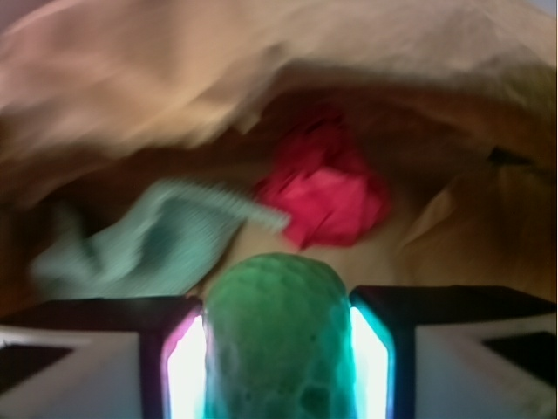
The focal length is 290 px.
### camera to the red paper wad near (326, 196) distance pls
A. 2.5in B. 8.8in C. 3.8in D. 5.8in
C.

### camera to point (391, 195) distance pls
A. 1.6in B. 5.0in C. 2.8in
B.

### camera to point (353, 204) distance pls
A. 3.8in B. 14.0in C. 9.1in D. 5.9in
A.

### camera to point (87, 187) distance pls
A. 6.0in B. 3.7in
A.

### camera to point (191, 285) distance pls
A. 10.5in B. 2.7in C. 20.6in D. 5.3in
D.

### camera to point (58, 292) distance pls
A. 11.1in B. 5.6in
B.

